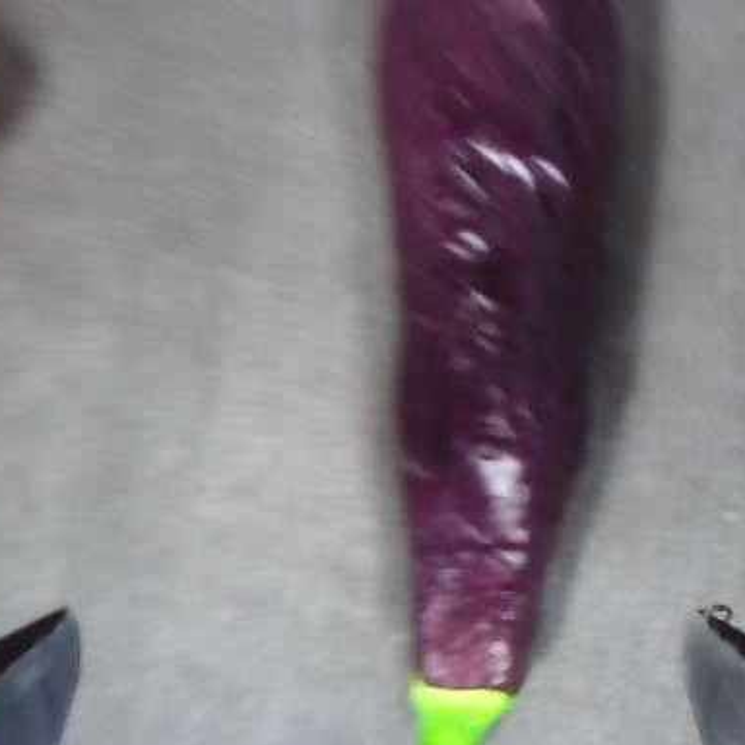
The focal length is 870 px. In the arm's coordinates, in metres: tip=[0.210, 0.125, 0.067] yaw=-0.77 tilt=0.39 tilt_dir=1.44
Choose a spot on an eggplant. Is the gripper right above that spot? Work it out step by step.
Eggplant: at (491, 369)
Spot straight below the gripper: (429, 592)
Error right in the image ≈ 0.011 m
Error up in the image ≈ 0.042 m
Image right, in the arm's axes = (cos(yaw), sin(yaw)) = (cos(-0.77), sin(-0.77)) = (0.718, -0.696)
Image up, in the arm's axes = (-sin(yaw), cos(yaw)) = (0.696, 0.718)
Move = error right · image right + error up · image up = 0.011 · (0.718, -0.696) + 0.042 · (0.696, 0.718) = (0.037, 0.023) m
Target = tip + move = (0.210, 0.125) + (0.037, 0.023) = (0.247, 0.148) m
Length of the move = √(0.037² + 0.023²) = 0.044 m
Lined up (within 0.02 m)? 0.044 ≥ 0.02, so no
